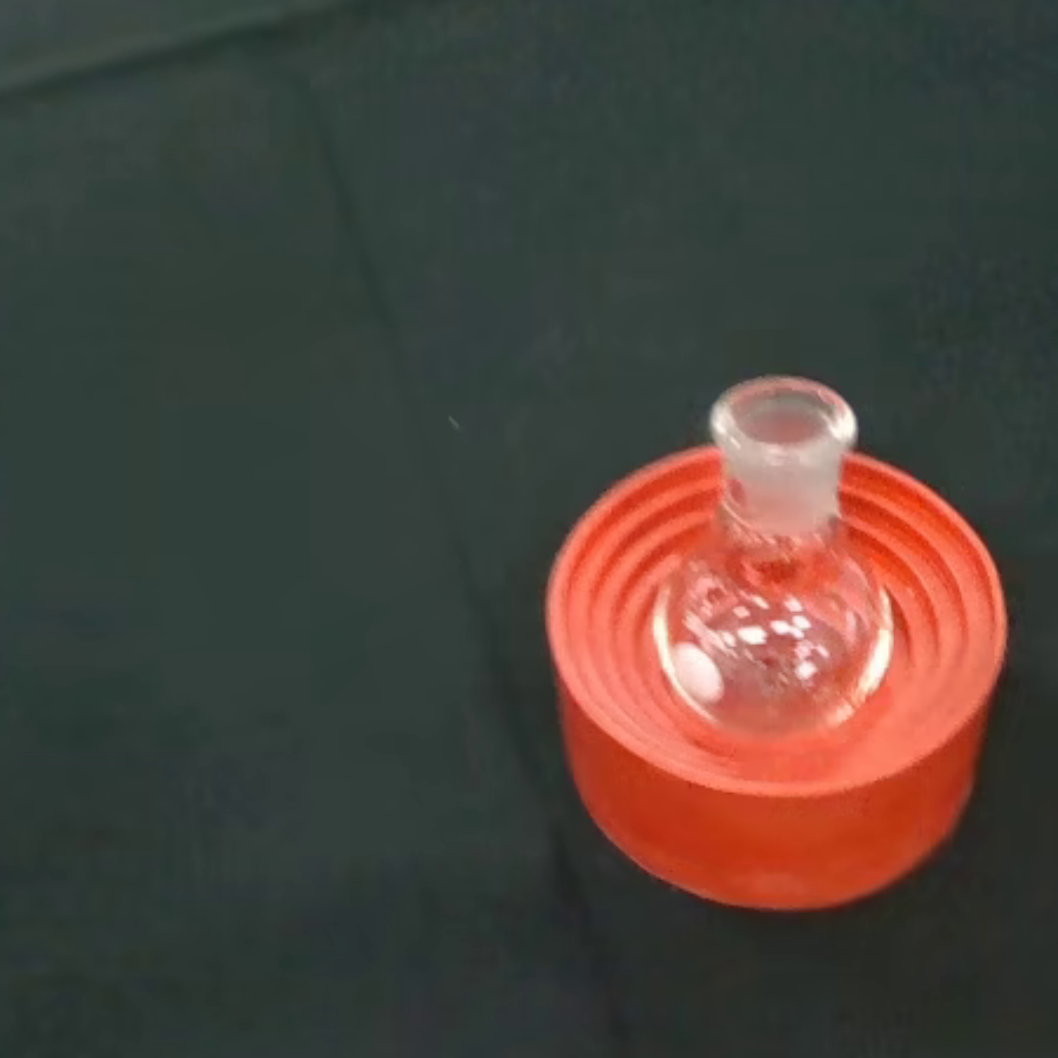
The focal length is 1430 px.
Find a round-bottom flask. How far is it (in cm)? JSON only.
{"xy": [772, 621], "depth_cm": 29.9}
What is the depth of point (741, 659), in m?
0.300
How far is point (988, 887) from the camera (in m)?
0.313
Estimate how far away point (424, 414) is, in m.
0.423
